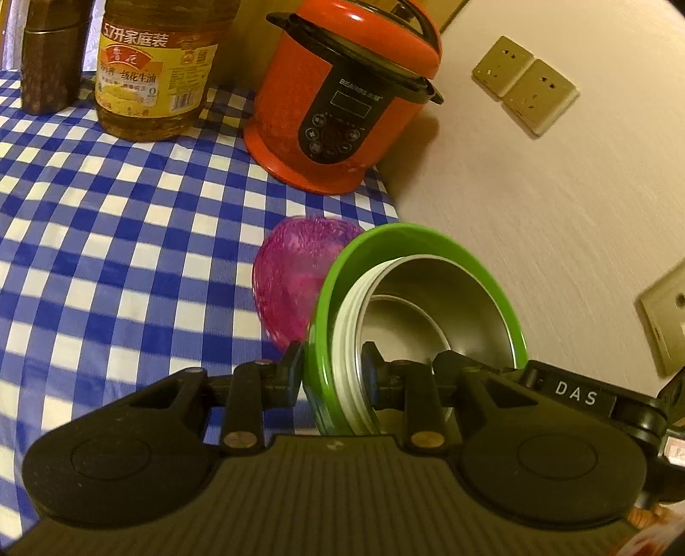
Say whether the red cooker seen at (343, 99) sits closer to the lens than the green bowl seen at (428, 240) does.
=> No
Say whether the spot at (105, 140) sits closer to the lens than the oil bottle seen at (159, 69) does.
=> No
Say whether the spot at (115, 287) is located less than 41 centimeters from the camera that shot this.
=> Yes
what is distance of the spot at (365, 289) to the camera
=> 14.6 centimeters
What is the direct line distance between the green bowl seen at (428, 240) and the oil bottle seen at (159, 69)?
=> 33.4 centimeters
